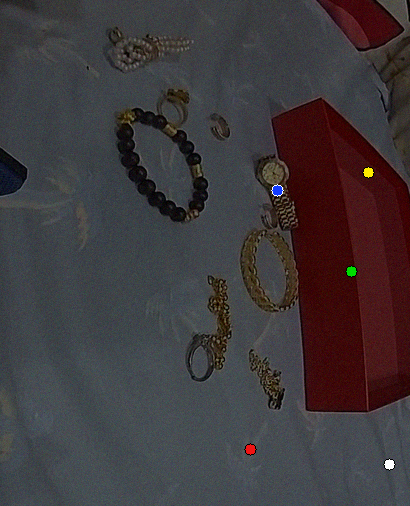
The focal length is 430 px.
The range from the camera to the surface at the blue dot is 32 centimeters.
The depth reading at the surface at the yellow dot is 47 centimeters.
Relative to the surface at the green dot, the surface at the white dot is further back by 11 centimeters.
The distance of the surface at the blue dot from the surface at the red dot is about 18 centimeters.
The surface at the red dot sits 24 centimeters from the camera.
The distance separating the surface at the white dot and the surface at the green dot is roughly 26 centimeters.
